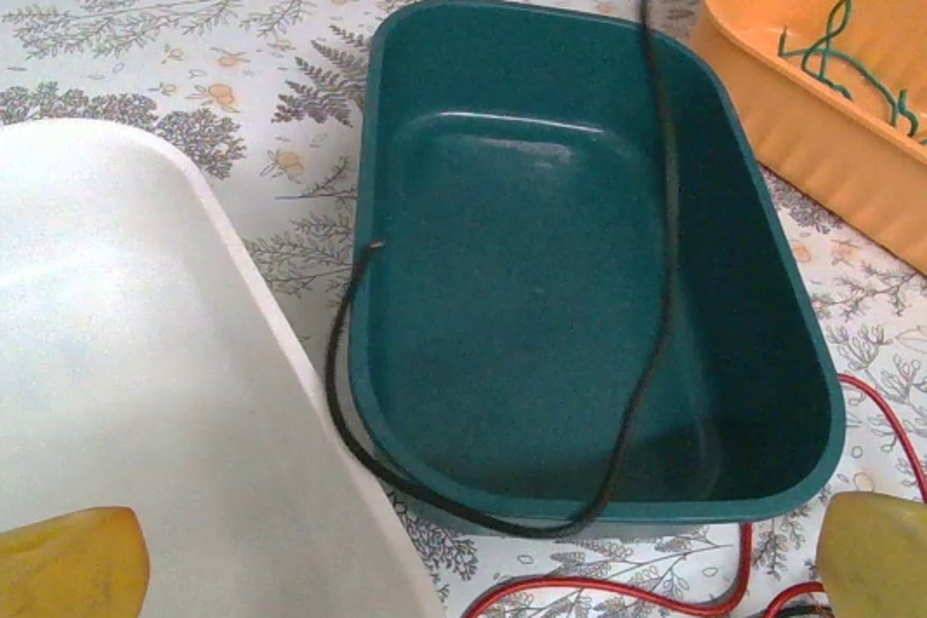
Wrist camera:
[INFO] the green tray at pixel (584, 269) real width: 6.4 in.
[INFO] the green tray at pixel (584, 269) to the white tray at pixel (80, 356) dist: 8.4 in.
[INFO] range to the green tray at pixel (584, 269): 12.5 in.
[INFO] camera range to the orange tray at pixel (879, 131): 12.6 in.
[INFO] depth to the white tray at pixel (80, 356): 9.8 in.
